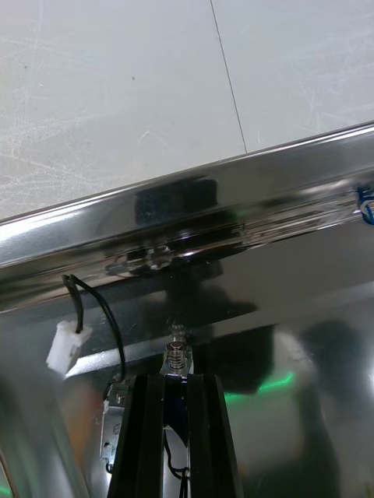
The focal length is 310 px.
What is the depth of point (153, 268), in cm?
10.9
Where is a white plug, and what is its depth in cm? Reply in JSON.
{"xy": [65, 350], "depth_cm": 11.2}
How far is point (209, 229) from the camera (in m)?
0.105
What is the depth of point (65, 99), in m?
0.105
